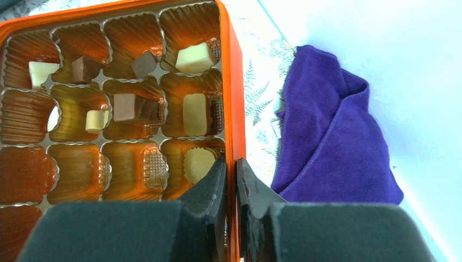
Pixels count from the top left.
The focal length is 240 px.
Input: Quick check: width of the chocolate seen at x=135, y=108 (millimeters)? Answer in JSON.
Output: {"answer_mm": 21}
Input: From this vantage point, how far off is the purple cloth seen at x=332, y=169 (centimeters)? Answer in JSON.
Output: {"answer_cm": 29.4}
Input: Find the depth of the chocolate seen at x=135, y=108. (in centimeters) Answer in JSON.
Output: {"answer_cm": 17.0}
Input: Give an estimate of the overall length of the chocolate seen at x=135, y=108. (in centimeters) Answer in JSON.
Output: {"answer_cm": 3.3}
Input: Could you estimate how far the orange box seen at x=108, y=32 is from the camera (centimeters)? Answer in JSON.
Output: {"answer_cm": 16.8}
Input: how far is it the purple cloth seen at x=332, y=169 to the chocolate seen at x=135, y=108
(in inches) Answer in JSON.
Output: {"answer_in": 9.4}
